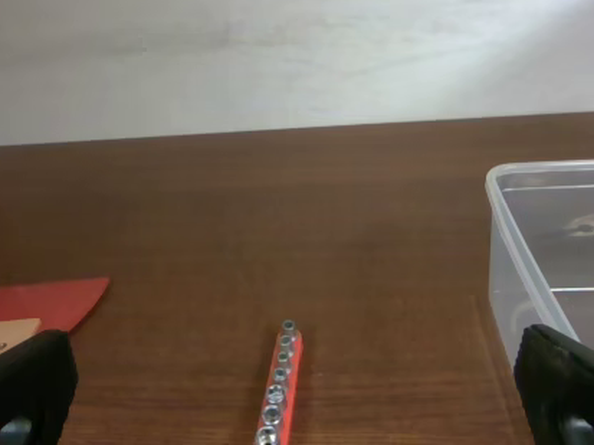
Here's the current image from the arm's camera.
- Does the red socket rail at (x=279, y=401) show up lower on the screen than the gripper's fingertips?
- Yes
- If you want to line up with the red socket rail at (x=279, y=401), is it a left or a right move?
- Left
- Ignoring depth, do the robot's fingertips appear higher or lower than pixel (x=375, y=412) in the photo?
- Higher
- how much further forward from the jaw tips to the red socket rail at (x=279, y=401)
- Approximately 0.106m
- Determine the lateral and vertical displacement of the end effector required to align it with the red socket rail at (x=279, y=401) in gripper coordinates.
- 0.010m to the left and 0.144m down
